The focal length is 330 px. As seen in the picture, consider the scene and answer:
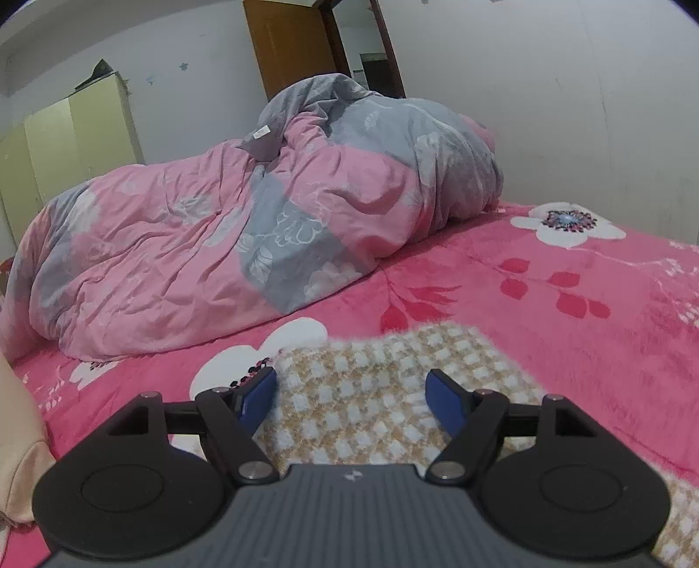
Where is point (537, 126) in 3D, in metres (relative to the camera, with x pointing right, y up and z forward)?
(0.816, 0.766, 1.122)

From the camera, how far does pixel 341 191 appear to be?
501mm

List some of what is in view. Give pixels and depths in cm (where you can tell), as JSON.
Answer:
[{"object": "fuzzy tan-and-white checked sweater", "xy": [385, 393]}, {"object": "white wall", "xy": [589, 101], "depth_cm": 83.5}, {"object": "pink flowered bedspread", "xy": [568, 297], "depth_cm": 34.6}, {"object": "wooden door", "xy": [297, 39], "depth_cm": 187.2}, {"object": "yellow-green wardrobe", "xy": [65, 144]}, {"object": "peach cloth", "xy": [17, 450]}]

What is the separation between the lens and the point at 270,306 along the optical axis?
47.1cm

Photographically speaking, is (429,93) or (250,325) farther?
(429,93)

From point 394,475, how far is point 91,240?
2.777 ft

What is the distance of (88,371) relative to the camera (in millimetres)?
485

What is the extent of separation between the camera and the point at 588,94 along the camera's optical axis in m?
0.823

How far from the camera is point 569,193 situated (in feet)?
3.725

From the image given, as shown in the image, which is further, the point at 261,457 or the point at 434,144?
the point at 434,144

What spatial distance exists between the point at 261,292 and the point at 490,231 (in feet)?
1.409

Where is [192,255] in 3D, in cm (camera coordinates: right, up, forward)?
(-29.9, 8.1, 55.3)

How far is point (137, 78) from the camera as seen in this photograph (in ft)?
5.275

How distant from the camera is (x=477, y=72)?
4.028 feet

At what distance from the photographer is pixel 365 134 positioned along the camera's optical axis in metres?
0.598

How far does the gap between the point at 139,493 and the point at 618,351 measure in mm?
366

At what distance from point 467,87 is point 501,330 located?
156.0 cm

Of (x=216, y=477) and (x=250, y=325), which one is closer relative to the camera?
(x=216, y=477)
